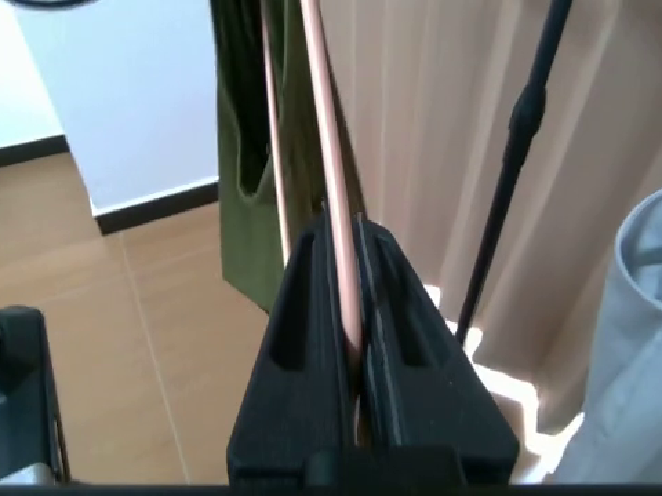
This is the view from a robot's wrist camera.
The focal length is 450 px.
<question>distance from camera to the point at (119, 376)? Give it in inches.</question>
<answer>Approximately 47.9 in.</answer>
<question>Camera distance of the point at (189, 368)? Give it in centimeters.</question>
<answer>Approximately 122.6 cm.</answer>
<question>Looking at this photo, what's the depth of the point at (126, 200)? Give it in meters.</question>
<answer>Approximately 1.637 m.</answer>
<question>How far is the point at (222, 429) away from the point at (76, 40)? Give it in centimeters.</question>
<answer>Approximately 115.9 cm.</answer>
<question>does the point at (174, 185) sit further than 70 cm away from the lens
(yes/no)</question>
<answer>Yes.</answer>
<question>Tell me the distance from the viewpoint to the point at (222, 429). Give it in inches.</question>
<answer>Approximately 43.3 in.</answer>
